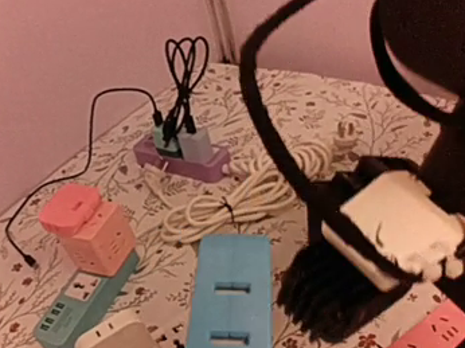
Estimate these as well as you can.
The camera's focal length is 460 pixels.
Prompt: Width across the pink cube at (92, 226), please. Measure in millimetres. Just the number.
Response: 75

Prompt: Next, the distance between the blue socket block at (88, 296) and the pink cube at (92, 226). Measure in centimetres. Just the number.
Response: 7.8

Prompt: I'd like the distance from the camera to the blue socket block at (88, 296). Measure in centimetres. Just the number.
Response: 48.2

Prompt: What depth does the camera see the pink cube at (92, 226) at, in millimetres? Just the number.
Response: 472

